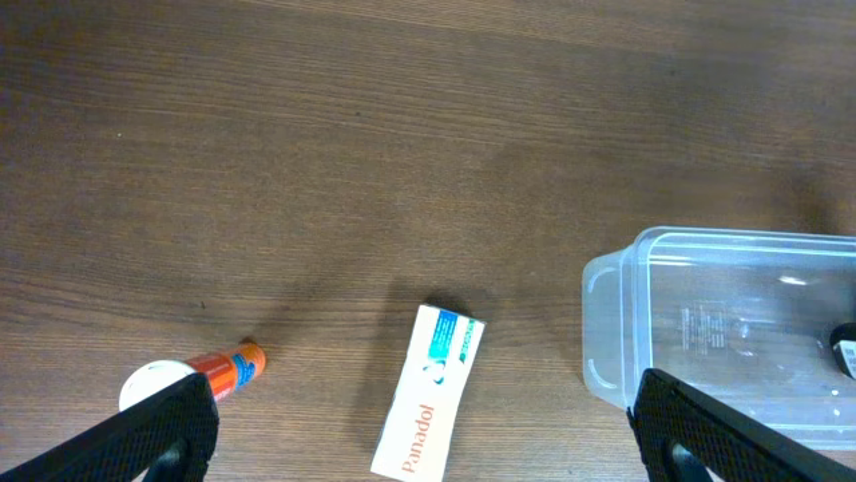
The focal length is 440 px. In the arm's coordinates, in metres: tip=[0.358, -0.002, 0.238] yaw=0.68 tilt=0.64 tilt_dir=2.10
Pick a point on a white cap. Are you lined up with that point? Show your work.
White cap: at (158, 374)
Spot straight below the gripper: (391, 339)
Offset right in the picture ~ -0.107 m
Offset up in the picture ~ -0.010 m
Picture right, in the arm's axes = (cos(yaw), sin(yaw)) = (cos(0.68), sin(0.68)) = (0.778, 0.629)
Picture up, in the arm's axes = (-sin(yaw), cos(yaw)) = (-0.629, 0.778)
Move = offset right * picture right + offset up * picture up = -0.107 * (0.778, 0.629) + (-0.010) * (-0.629, 0.778) = (-0.077, -0.075) m
Goal = tip + move = (0.358, -0.002) + (-0.077, -0.075) = (0.281, -0.077) m
Distance to move = sqrt((-0.077)**2 + (-0.075)**2) = 0.107 m
Lined up (within 0.02 m)? 0.107 >= 0.02, so no
